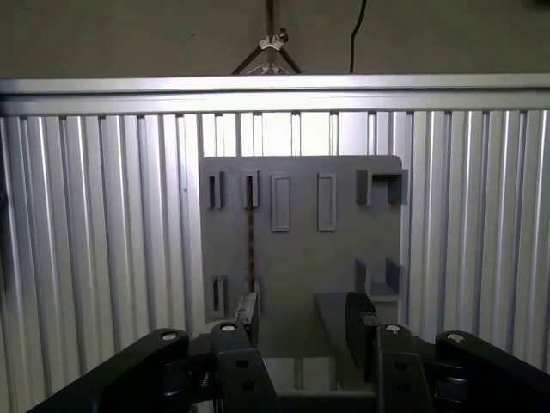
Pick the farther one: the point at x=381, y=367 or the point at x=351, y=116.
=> point at x=351, y=116
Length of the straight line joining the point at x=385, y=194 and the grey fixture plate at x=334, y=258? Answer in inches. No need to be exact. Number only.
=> 3
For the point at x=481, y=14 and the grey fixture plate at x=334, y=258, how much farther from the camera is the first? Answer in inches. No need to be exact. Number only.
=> 28
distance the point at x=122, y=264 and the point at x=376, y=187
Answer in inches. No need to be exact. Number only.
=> 11
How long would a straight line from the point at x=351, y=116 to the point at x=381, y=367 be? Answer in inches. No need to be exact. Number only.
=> 12
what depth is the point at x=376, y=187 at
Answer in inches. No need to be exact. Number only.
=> 14
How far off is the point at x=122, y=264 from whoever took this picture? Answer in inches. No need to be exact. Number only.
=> 14
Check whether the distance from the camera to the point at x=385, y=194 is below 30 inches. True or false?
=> true
